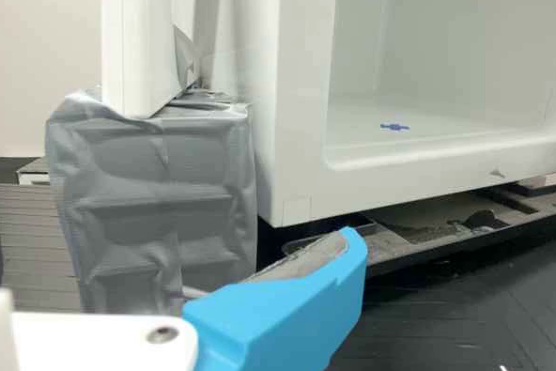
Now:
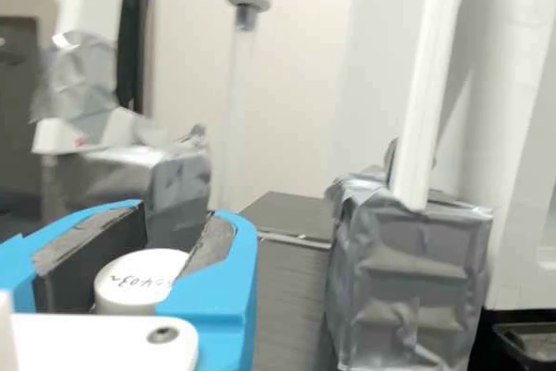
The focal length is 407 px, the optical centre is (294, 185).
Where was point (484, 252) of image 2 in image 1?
[245, 161]
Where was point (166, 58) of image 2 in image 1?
out of view
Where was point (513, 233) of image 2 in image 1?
[289, 133]
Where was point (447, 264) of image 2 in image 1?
[201, 184]
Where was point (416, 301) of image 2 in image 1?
[173, 237]
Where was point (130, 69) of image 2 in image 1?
out of view
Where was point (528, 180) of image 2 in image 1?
[295, 64]
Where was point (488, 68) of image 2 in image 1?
out of view
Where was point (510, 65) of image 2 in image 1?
out of view
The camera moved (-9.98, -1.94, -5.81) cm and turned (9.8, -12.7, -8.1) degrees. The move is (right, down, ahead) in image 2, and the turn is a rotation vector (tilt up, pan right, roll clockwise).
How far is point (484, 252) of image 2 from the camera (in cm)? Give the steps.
Match in image 1: (245, 161)
Lens distortion: small
Corrected for the turn = (245, 161) rotated by (-9.8, 12.7, 8.1) degrees = (334, 231)
Disparity in x = 334 - 484 = -150 px
Pixels from centre = 334 - 294 = 40 px
Depth = (focal length * move right - pixels from centre * move ahead) / disparity = (407 * (-9.98) - 40 * (-5.81)) / (-150) = (-4061.86 - (-232.4)) / (-150) = -3829.46 / (-150) = 25.5 cm
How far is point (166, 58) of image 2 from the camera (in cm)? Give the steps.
Match in image 1: out of view, so can't triangulate
Depth by eye ~ 107.3 cm
